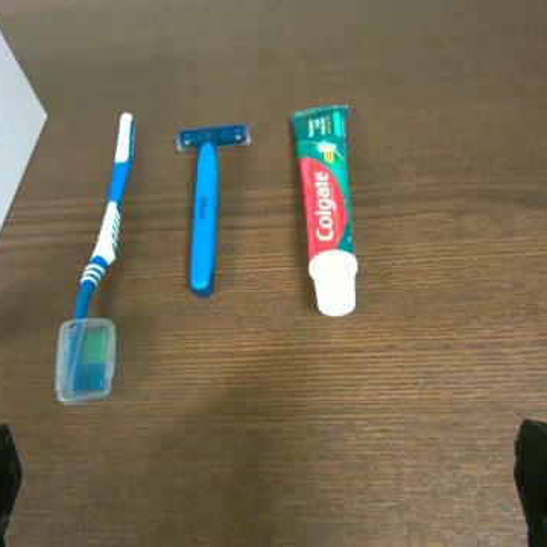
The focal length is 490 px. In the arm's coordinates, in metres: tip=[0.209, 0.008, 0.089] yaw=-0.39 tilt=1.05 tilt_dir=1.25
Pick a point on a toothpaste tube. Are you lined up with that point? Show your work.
Toothpaste tube: pixel (325, 205)
Where the gripper would land if lowered straight down: (288, 531)
Error right in the image ≈ 0.024 m
Error up in the image ≈ 0.136 m
Image right, in the arm's axes = (cos(yaw), sin(yaw)) = (cos(-0.39), sin(-0.39)) = (0.925, -0.380)
Image up, in the arm's axes = (-sin(yaw), cos(yaw)) = (0.380, 0.925)
Move = error right * image right + error up * image up = 0.024 * (0.925, -0.380) + 0.136 * (0.380, 0.925) = (0.074, 0.117) m
Goal = tip + move = (0.209, 0.008) + (0.074, 0.117) = (0.283, 0.125) m
Length of the move = sqrt(0.074^2 + 0.117^2) = 0.138 m
Lined up (within 0.02 m)? 0.138 >= 0.02, so no
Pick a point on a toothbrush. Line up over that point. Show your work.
Toothbrush: pixel (101, 260)
Where the gripper would land if lowered straight down: (288, 531)
Error right in the image ≈ -0.090 m
Error up in the image ≈ 0.121 m
Image right, in the arm's axes = (cos(yaw), sin(yaw)) = (cos(-0.39), sin(-0.39)) = (0.925, -0.380)
Image up, in the arm's axes = (-sin(yaw), cos(yaw)) = (0.380, 0.925)
Move = error right * image right + error up * image up = -0.090 * (0.925, -0.380) + 0.121 * (0.380, 0.925) = (-0.037, 0.146) m
Goal = tip + move = (0.209, 0.008) + (-0.037, 0.146) = (0.172, 0.154) m
Length of the move = sqrt((-0.037)^2 + 0.146^2) = 0.151 m
Lined up already (within 0.02 m)? 0.151 >= 0.02, so no
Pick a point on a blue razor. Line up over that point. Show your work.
Blue razor: pixel (208, 205)
Where the gripper would land if lowered straight down: (288, 531)
Error right in the image ≈ -0.035 m
Error up in the image ≈ 0.149 m
Image right, in the arm's axes = (cos(yaw), sin(yaw)) = (cos(-0.39), sin(-0.39)) = (0.925, -0.380)
Image up, in the arm's axes = (-sin(yaw), cos(yaw)) = (0.380, 0.925)
Move = error right * image right + error up * image up = -0.035 * (0.925, -0.380) + 0.149 * (0.380, 0.925) = (0.024, 0.151) m
Goal = tip + move = (0.209, 0.008) + (0.024, 0.151) = (0.233, 0.159) m
Length of the move = sqrt(0.024^2 + 0.151^2) = 0.153 m
Lined up already (within 0.02 m)? 0.153 >= 0.02, so no
